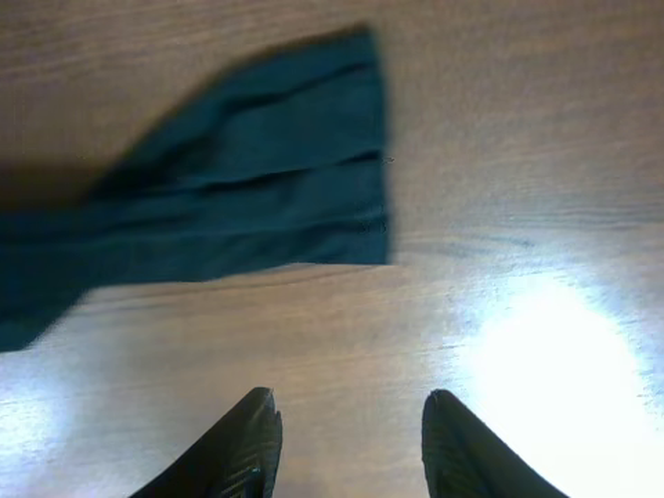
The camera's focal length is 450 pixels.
**Question:** I'm trying to tell which is farther from the camera, the spot at pixel (118, 244) or the spot at pixel (588, 468).
**Answer:** spot at pixel (588, 468)

**Question:** Check which of the spot at pixel (174, 389) and the spot at pixel (489, 98) is farther from the camera.
**Answer:** spot at pixel (174, 389)

**Question:** Where along the depth axis is the spot at pixel (443, 435), counting from the camera in centimeters? Digits only.
**Answer:** 8

